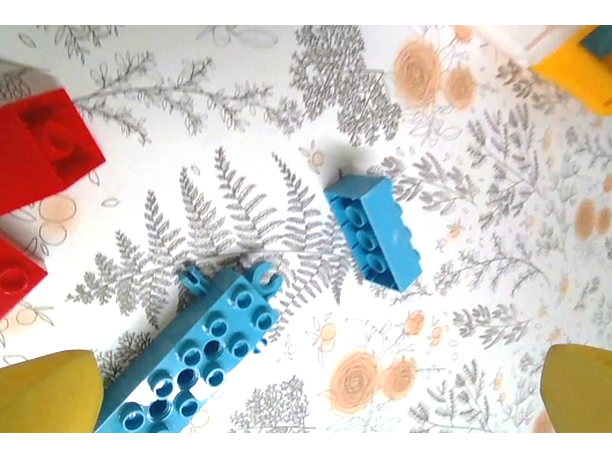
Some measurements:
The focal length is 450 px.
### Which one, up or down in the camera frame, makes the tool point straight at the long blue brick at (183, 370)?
Down

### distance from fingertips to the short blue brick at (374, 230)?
Approx. 14.1cm

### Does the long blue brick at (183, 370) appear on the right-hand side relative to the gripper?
No

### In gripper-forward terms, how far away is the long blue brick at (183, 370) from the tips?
Approx. 7.2cm

